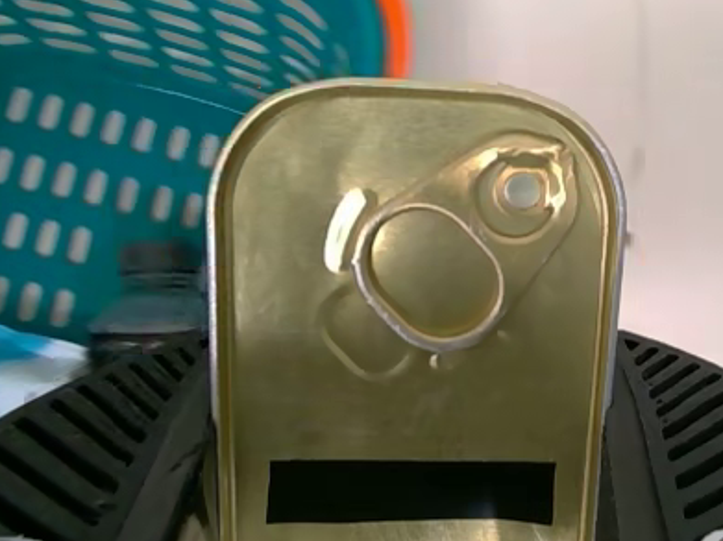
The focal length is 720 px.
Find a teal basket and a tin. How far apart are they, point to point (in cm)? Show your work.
Teal basket: pixel (87, 13), depth: about 36.2 cm
Tin: pixel (416, 239), depth: about 10.0 cm
Gap across the image: about 22.7 cm
Depth gap = 36.2 - 10.0 = 26.2 cm
Straight-line distance = sqrt(gap across the image^2 + depth gap^2) = sqrt(22.7^2 + 26.2^2) = 34.7 cm
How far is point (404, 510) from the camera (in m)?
0.104
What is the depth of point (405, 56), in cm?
25.3
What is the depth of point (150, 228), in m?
0.423
